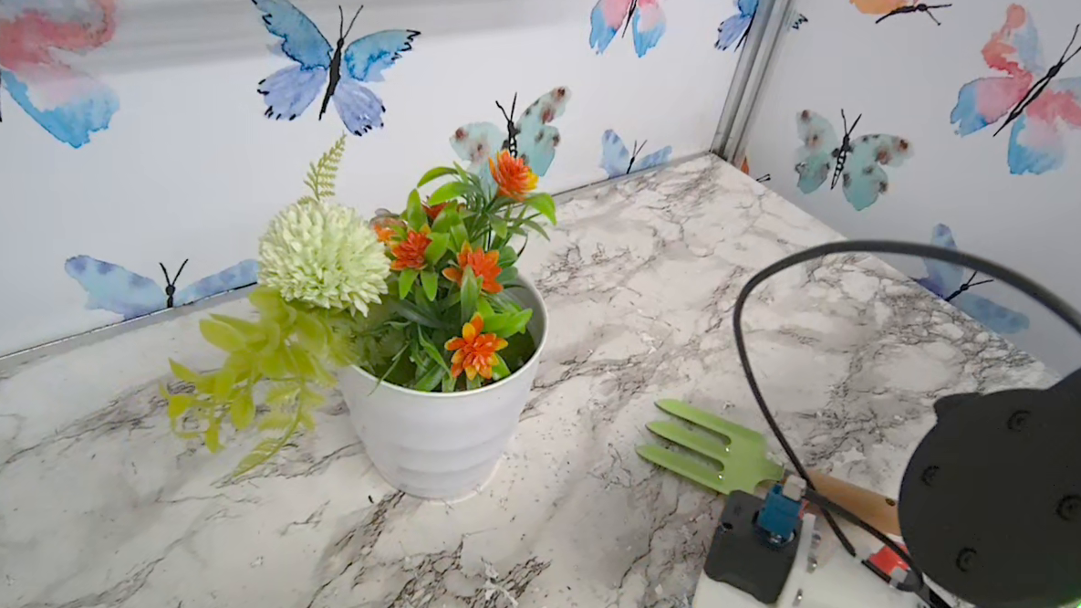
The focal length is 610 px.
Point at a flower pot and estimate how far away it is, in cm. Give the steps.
Position in the image: (432, 436)
Endpoints: (366, 450), (537, 366)
Apparent size = √((537 - 366)² + (450 - 366)²) = 191 px
Actual size ≈ 11.7 cm
Distance from the camera = focal length × actual size / apparent size = 610 × 11.7 / 191 = 37.4 cm
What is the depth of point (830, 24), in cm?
72.3
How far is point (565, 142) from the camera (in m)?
0.69
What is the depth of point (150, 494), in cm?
38.1
